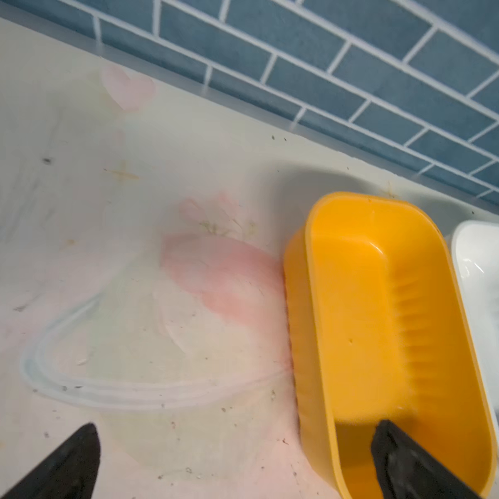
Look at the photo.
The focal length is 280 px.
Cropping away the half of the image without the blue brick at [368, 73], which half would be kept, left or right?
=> Right
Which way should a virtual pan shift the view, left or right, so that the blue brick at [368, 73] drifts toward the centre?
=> Right
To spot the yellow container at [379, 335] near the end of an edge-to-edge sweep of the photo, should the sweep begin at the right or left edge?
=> Left
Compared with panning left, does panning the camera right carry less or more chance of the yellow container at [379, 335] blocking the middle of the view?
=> More
